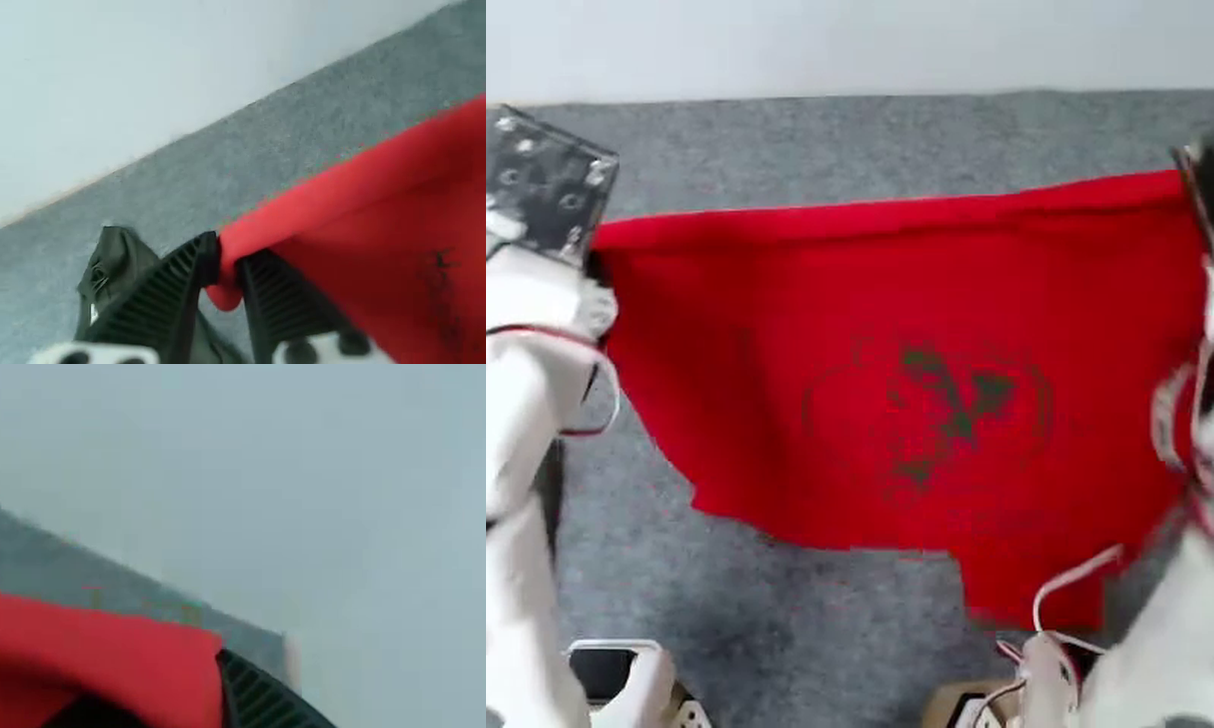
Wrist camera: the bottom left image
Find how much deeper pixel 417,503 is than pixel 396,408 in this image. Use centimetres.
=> Just about 10.5 centimeters.
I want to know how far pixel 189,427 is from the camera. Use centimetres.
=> It's 55.9 centimeters away.
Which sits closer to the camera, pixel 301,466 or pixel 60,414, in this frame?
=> The closer one is pixel 60,414.
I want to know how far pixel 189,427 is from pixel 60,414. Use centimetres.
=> It comes to 12.2 centimeters.
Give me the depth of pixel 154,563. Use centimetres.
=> About 67.4 centimeters from the camera.
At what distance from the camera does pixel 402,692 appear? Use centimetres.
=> Looks like 64.4 centimeters.
